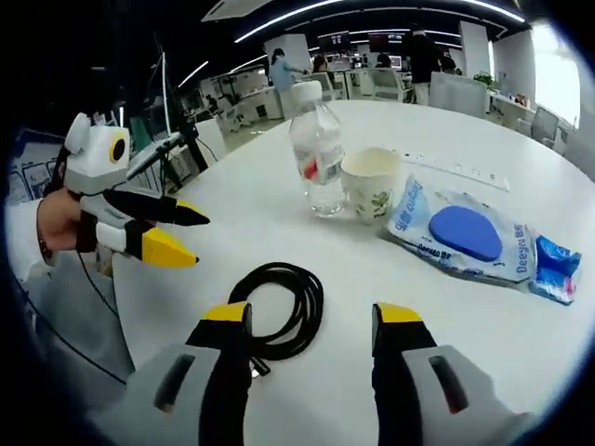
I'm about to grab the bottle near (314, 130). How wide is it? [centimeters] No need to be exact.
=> 5 centimeters
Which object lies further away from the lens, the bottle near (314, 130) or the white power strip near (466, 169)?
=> the white power strip
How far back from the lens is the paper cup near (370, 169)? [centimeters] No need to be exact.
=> 21 centimeters
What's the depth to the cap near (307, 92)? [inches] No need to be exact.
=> 7 inches
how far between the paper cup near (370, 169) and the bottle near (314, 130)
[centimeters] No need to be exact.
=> 7 centimeters
